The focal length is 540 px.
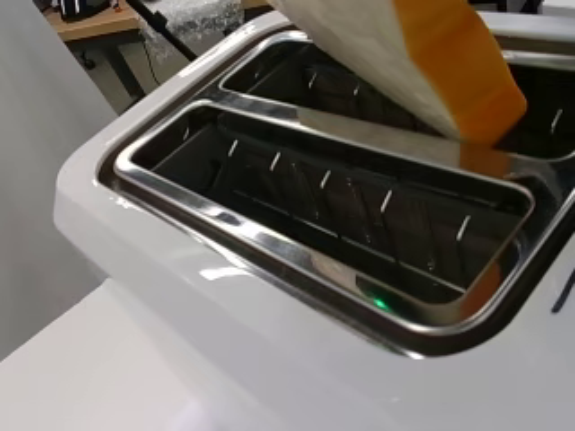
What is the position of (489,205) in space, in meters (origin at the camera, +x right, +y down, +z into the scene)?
(0.050, -0.002, 0.136)

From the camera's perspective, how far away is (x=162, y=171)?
211mm

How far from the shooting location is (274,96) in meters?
0.237

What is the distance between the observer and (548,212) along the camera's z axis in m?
0.119

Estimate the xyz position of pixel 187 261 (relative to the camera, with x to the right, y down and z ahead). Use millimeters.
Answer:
(-27, 12, 146)

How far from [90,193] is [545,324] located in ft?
0.490

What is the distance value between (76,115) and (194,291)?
4.165 ft

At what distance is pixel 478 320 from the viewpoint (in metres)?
0.106

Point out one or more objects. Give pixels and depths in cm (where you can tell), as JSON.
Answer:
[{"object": "toaster", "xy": [180, 297], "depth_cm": 14.2}, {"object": "bread slice", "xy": [421, 61]}]

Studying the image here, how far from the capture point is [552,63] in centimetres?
16.4

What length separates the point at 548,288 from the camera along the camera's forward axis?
10.4cm

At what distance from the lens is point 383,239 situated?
17.7 cm

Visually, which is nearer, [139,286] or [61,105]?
[139,286]

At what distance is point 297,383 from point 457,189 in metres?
0.066

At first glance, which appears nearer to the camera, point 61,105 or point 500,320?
point 500,320

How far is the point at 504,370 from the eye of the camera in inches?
3.79

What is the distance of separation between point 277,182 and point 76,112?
3.975ft

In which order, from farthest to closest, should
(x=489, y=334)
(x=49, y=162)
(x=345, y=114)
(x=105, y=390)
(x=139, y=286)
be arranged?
(x=49, y=162), (x=105, y=390), (x=345, y=114), (x=139, y=286), (x=489, y=334)
